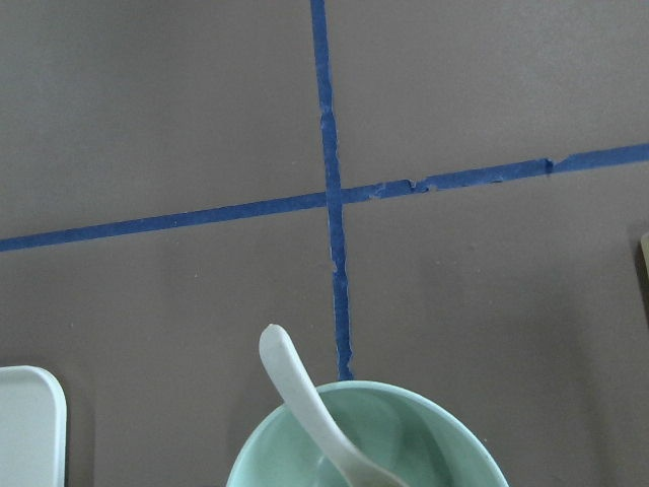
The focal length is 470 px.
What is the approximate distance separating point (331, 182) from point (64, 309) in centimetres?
21.6

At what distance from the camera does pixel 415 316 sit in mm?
276

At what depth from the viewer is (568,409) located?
24.6 cm

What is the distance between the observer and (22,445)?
0.323 meters

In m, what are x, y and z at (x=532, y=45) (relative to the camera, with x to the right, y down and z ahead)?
(0.127, -0.121, 0.287)

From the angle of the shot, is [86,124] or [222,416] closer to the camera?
[222,416]

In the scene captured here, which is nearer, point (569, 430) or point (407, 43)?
point (569, 430)

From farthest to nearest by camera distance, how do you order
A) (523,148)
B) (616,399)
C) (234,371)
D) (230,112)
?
(230,112) > (234,371) > (523,148) > (616,399)

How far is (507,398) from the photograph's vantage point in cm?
25.5

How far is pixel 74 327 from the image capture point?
1.100ft

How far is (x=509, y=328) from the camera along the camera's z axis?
0.856 ft

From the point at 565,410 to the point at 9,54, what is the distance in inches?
19.66

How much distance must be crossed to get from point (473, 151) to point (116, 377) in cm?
27.7

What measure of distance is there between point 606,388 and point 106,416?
30.5 centimetres

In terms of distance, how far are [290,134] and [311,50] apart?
0.205ft

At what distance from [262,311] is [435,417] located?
0.420 feet

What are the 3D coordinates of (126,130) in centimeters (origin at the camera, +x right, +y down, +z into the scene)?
(-15.1, -8.5, 35.6)

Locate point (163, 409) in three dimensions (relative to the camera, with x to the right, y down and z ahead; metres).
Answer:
(-0.106, 0.109, 0.306)

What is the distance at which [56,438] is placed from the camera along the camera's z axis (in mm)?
315

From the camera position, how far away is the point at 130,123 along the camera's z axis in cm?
35.6

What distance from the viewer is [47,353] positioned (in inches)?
13.27

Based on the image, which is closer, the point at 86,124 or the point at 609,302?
the point at 609,302

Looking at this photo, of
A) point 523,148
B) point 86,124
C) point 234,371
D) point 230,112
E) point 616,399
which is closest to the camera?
point 616,399
